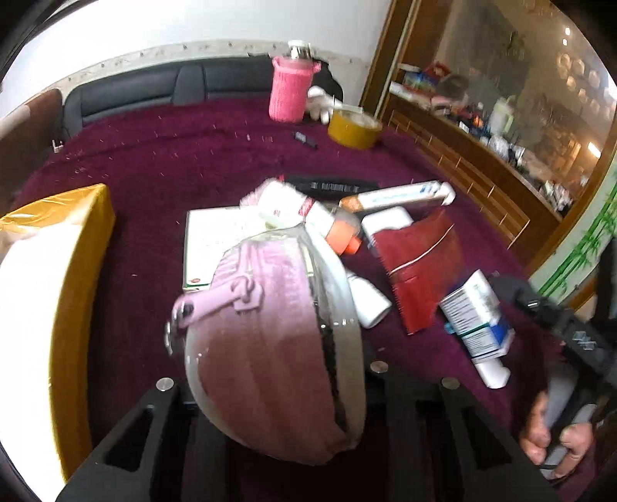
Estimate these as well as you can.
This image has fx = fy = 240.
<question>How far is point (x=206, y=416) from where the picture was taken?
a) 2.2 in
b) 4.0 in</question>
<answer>a</answer>
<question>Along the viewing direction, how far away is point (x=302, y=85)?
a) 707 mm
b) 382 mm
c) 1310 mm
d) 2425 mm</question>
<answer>b</answer>
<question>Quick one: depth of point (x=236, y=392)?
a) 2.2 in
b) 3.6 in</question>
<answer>a</answer>
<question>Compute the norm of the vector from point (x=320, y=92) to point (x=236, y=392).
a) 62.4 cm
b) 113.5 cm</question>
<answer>a</answer>
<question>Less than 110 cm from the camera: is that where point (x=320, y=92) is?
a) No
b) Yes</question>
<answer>b</answer>
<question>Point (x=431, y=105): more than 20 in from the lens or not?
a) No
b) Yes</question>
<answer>b</answer>
